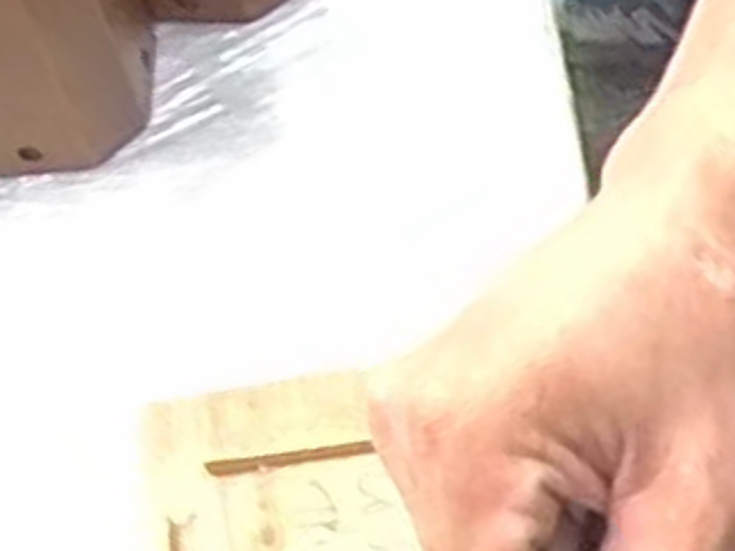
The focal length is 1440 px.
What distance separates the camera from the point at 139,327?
668 millimetres

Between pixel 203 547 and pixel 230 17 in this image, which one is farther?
pixel 230 17

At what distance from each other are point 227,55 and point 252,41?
0.045 ft

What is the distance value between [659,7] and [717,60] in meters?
1.18

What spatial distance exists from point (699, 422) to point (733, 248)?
1.36 inches

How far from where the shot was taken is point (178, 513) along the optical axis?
0.54 metres

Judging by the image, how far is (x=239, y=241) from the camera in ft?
2.21

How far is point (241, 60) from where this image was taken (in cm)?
68.7

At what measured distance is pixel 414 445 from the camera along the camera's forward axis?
25.3cm

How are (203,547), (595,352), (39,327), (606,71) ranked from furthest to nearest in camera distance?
(606,71) → (39,327) → (203,547) → (595,352)

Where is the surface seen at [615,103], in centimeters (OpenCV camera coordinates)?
(26.0, -18.1, 149.1)

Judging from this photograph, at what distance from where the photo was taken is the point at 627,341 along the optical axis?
250 mm

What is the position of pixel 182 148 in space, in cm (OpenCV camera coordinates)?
(-8.5, -5.9, 66.4)

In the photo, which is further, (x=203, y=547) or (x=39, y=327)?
(x=39, y=327)

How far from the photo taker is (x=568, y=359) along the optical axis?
0.25 meters

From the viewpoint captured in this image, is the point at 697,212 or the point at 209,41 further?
the point at 209,41

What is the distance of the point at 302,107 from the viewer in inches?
26.51

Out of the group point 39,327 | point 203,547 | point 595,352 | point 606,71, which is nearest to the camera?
point 595,352

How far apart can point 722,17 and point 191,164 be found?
384mm

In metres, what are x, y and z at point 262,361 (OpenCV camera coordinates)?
(-0.051, 0.041, 0.698)

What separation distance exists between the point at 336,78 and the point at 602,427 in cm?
45.6

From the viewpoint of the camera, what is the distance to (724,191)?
0.877 feet
